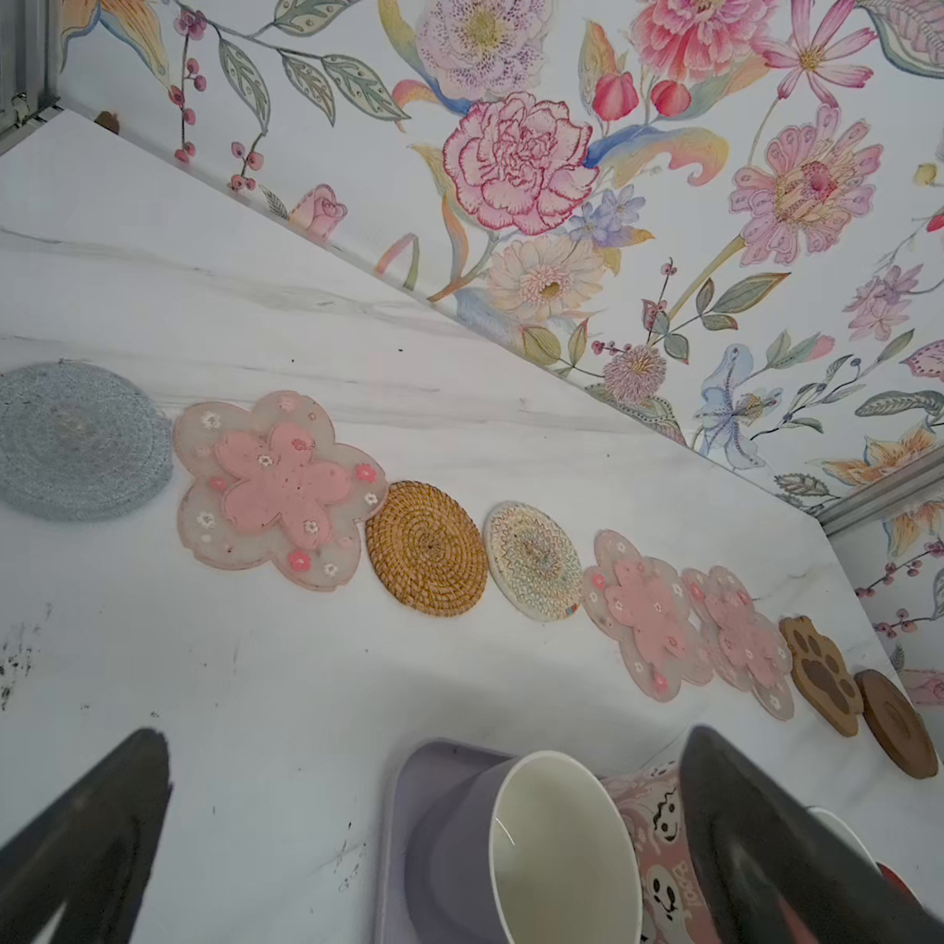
The gap between the jaw tips and the brown disc at (425, 542) is about 31.5 cm.
In the pointing direction, the distance still to close between the jaws and the grey coaster at (62, 430) is 23.0 cm.
Measured left/right from the fingertips, the grey coaster at (62, 430) sits 21.2 cm to the left.
